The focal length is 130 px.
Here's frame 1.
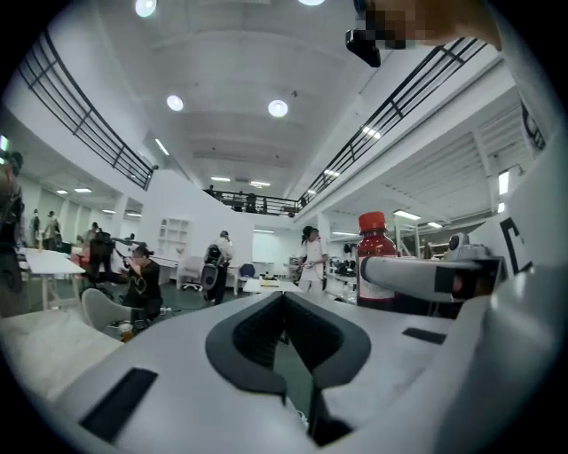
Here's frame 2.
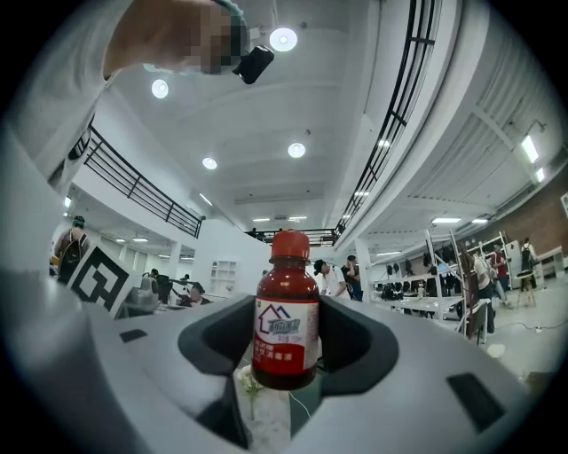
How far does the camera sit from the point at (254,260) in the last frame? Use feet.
13.9 feet
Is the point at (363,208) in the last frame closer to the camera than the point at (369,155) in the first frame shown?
No
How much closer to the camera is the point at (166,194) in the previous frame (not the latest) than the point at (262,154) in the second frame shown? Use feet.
4.5 feet
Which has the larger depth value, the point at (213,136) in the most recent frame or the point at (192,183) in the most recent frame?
The point at (192,183) in the most recent frame
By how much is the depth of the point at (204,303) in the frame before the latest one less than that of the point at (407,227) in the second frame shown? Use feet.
2.7 feet
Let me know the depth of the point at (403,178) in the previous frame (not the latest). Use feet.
6.2 feet
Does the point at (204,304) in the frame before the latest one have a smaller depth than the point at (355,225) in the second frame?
Yes
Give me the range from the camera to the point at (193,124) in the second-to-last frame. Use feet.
12.8 feet
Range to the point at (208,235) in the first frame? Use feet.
11.6 feet
